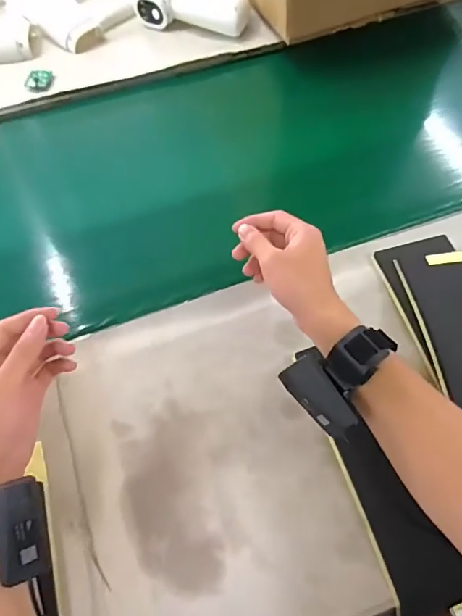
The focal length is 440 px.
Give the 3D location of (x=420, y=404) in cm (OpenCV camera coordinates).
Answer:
(15.0, 7.6, 34.1)

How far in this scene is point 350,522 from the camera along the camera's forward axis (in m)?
0.391

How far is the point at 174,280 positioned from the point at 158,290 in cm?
3.0

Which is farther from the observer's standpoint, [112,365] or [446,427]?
[112,365]

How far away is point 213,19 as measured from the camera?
2.290ft

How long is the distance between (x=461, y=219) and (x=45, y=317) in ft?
1.586

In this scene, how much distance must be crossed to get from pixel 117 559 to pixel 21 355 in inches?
8.02

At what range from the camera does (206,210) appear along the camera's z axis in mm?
732

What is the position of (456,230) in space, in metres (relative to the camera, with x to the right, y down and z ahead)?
(0.273, -0.093, 0.524)

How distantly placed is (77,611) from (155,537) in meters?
0.084

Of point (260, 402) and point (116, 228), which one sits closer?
point (260, 402)

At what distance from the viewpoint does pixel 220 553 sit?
38.6 cm

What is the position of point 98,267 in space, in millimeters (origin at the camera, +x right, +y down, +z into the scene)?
(-205, -62, 691)

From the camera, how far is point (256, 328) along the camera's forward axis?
47.5 cm

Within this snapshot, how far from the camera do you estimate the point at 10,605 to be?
32.8 cm

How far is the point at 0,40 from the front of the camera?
28.36 inches

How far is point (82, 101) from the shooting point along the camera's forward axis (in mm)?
672

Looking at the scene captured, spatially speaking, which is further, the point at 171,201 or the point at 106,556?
the point at 171,201

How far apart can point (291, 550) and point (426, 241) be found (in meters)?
0.368

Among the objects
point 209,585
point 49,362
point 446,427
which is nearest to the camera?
point 446,427

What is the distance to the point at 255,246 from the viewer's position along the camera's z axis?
41.7 cm

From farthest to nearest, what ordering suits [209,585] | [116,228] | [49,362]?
[116,228] → [49,362] → [209,585]

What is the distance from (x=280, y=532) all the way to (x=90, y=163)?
55.9 centimetres
